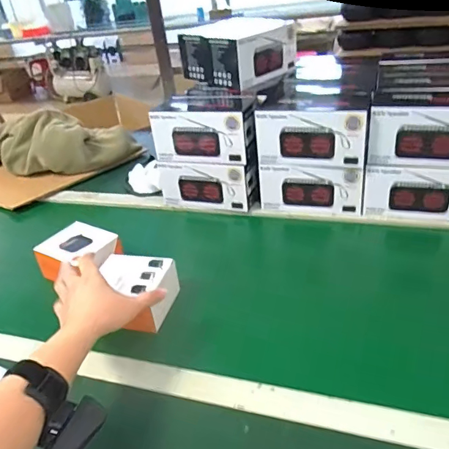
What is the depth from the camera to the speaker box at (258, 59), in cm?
95.4
